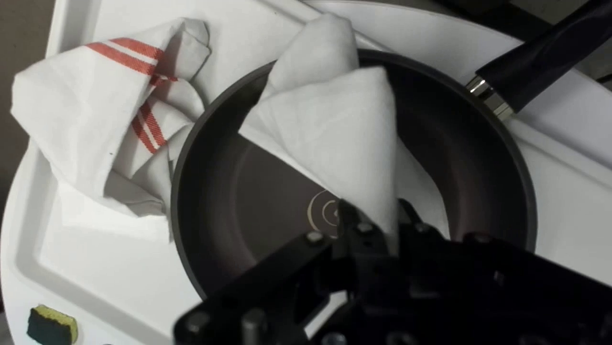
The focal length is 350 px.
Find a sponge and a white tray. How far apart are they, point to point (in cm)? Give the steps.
Sponge: pixel (49, 327), depth ≈ 48.0 cm
White tray: pixel (110, 268), depth ≈ 43.9 cm
Gap in the image plane ≈ 14.0 cm
Depth gap = 48.0 - 43.9 = 4.1 cm
Distance = √(gap in the image plane² + depth gap²) = √(14.0² + 4.1²) = 14.6 cm
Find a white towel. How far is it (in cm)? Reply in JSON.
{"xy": [354, 130], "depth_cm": 15.6}
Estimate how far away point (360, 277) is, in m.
0.099
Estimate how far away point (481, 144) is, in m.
0.288
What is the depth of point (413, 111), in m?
0.310
